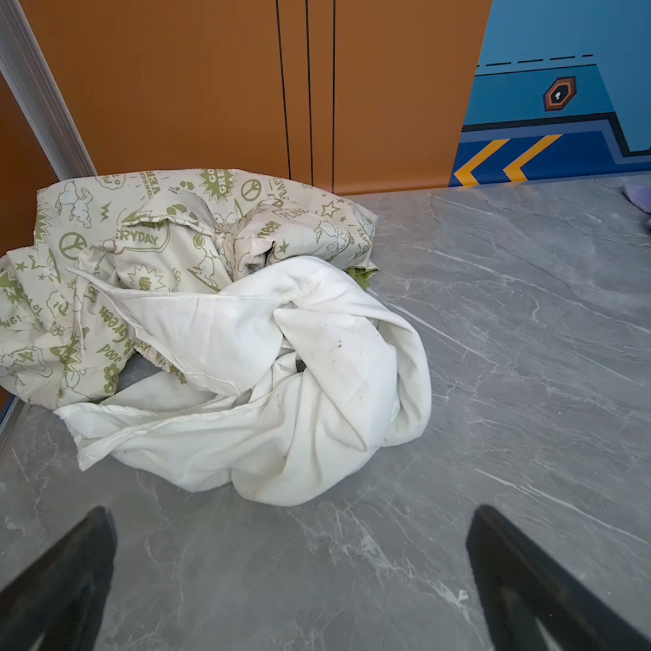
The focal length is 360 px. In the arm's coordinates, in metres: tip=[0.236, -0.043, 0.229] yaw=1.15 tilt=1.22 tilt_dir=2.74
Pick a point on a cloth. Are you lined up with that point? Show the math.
Cloth: at (178, 231)
Spot straight below the gripper: (312, 628)
Offset right in the picture ~ -0.102 m
Offset up in the picture ~ 0.241 m
Picture right, in the arm's axes = (cos(yaw), sin(yaw)) = (cos(1.15), sin(1.15)) = (0.408, 0.913)
Picture up, in the arm's axes = (-sin(yaw), cos(yaw)) = (-0.913, 0.408)
Move = offset right * picture right + offset up * picture up = -0.102 * (0.408, 0.913) + 0.241 * (-0.913, 0.408) = (-0.262, 0.005) m
Goal = tip + move = (0.236, -0.043) + (-0.262, 0.005) = (-0.026, -0.038) m
Distance to move = sqrt((-0.262)**2 + 0.005**2) = 0.262 m
Lined up (within 0.02 m)? 0.262 >= 0.02, so no
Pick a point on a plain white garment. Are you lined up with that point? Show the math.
Plain white garment: at (261, 426)
Spot straight below the gripper: (312, 628)
Offset right in the picture ~ -0.033 m
Offset up in the picture ~ 0.108 m
Picture right, in the arm's axes = (cos(yaw), sin(yaw)) = (cos(1.15), sin(1.15)) = (0.408, 0.913)
Picture up, in the arm's axes = (-sin(yaw), cos(yaw)) = (-0.913, 0.408)
Move = offset right * picture right + offset up * picture up = -0.033 * (0.408, 0.913) + 0.108 * (-0.913, 0.408) = (-0.112, 0.014) m
Goal = tip + move = (0.236, -0.043) + (-0.112, 0.014) = (0.124, -0.029) m
Distance to move = sqrt((-0.112)**2 + 0.014**2) = 0.113 m
Lined up (within 0.02 m)? 0.113 >= 0.02, so no
